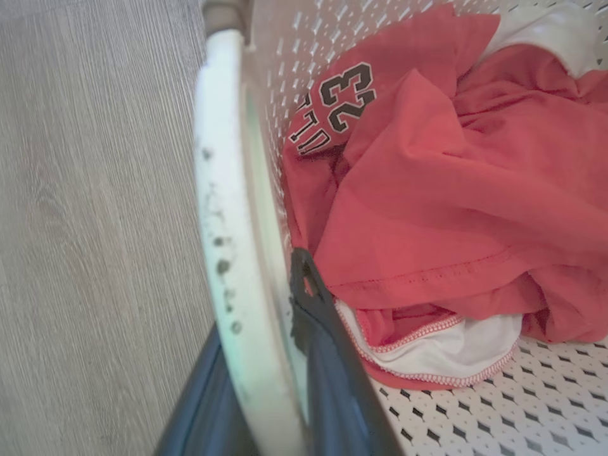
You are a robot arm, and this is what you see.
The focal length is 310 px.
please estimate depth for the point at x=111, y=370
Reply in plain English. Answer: The point at x=111, y=370 sits 34.6 centimeters from the camera.
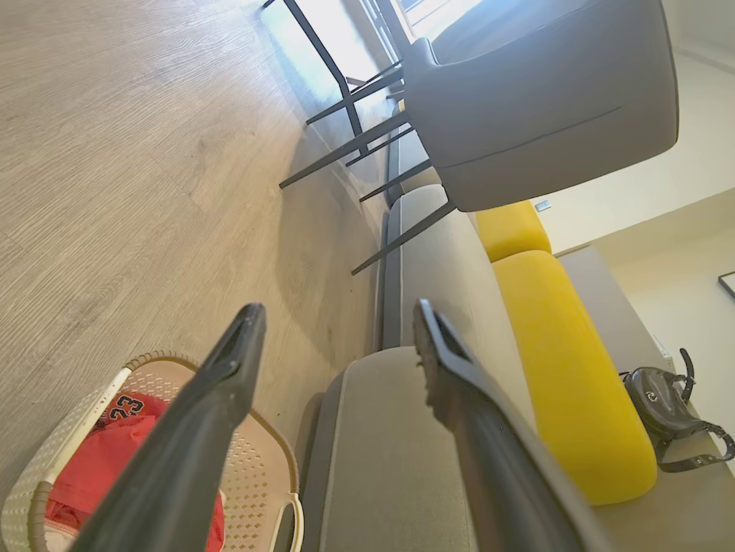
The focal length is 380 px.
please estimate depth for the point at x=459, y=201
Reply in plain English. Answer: The point at x=459, y=201 sits 110.2 centimeters from the camera.
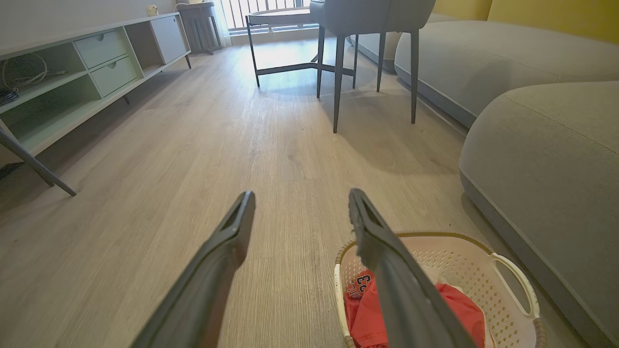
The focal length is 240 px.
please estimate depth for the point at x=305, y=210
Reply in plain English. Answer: The point at x=305, y=210 sits 74.7 centimeters from the camera.
